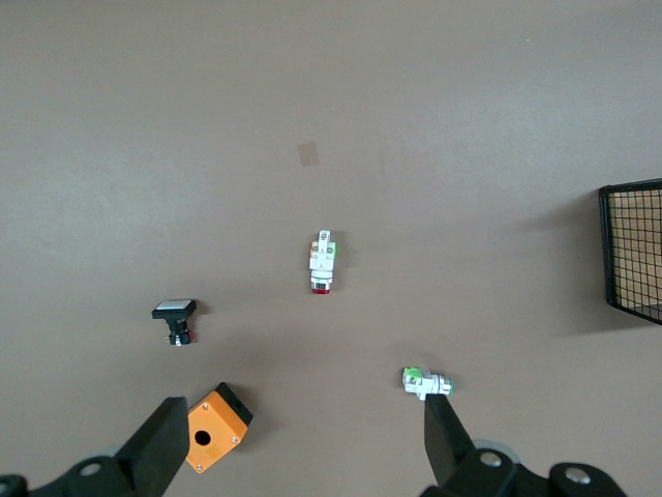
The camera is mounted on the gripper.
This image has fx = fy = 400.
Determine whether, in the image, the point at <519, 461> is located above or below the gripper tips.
Below
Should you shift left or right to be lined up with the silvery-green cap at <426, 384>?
Right
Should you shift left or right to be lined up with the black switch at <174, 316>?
Left
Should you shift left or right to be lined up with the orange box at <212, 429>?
Left
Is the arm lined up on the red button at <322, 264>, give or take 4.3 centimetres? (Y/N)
Y
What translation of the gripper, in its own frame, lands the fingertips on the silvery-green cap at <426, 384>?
Right: 0.130 metres, down: 0.139 metres, forward: 0.345 metres
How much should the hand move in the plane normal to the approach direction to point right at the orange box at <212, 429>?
Left: 0.147 metres, down: 0.195 metres
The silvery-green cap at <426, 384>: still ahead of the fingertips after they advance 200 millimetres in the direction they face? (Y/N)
Y
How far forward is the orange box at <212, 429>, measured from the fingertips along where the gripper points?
0.333 metres
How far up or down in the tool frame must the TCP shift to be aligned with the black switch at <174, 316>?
Down: 0.055 metres
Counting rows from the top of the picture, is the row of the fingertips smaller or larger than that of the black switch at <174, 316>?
Larger
